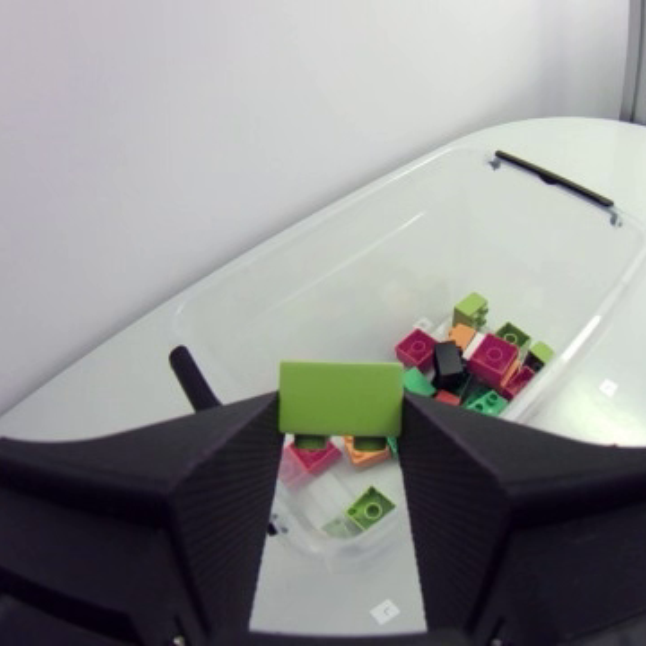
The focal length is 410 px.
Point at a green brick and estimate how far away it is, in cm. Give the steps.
Location: (341, 397)
Edge pixels: (340, 435), (341, 364)
Apparent span = sqrt((341 - 340)**2 + (435 - 364)**2) = 71 px
Physical span ~ 1.9 cm
Distance = focal length * physical span / apparent span = 410 * 1.9 / 71 = 11.0 cm
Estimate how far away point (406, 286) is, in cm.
35.4
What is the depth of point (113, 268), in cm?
47.0
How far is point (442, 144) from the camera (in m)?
0.715
